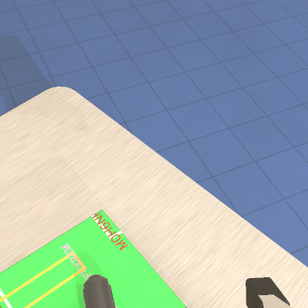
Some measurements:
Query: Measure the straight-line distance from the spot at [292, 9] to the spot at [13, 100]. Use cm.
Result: 28.6cm
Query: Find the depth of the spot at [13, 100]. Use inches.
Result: 13.5in
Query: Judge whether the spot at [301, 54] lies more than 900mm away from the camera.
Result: no
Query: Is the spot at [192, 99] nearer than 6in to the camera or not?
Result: no
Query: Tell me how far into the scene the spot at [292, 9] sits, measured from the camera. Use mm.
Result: 449mm
